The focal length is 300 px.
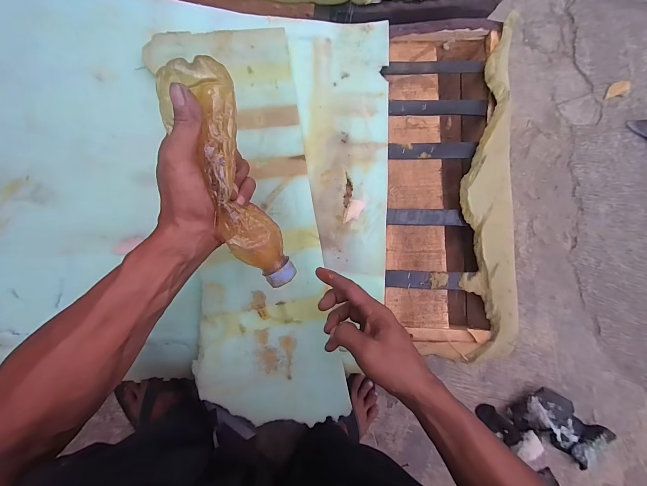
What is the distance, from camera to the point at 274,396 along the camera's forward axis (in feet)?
1.361

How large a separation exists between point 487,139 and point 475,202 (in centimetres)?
10.3

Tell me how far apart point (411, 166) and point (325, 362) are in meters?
0.347

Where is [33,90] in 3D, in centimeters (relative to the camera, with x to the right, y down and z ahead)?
(-42.5, -22.4, 43.9)

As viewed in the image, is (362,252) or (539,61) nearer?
(362,252)

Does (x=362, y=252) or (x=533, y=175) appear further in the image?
(x=533, y=175)

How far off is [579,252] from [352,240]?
60.0 cm

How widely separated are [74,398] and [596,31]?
126.4 cm

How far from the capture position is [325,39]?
0.513 m

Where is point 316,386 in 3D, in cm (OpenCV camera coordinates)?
(-1.0, 20.2, 42.2)

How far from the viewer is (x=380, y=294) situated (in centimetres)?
46.6

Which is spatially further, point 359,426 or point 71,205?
point 359,426

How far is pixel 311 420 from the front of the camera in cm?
41.2

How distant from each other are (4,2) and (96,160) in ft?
0.925

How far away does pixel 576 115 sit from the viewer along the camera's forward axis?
73.9 centimetres

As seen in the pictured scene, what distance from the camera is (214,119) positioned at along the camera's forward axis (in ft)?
0.842

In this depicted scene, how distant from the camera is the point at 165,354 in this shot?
0.433m

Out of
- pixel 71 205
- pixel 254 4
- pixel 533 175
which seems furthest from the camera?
pixel 533 175

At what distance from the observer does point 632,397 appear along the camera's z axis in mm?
675

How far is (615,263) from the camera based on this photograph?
2.289ft

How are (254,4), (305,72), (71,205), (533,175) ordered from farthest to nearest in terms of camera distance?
(533,175) > (254,4) > (305,72) > (71,205)

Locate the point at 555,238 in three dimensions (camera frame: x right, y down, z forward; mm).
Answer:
(544, -11, 703)

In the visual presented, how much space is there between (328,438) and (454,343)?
31.6 centimetres
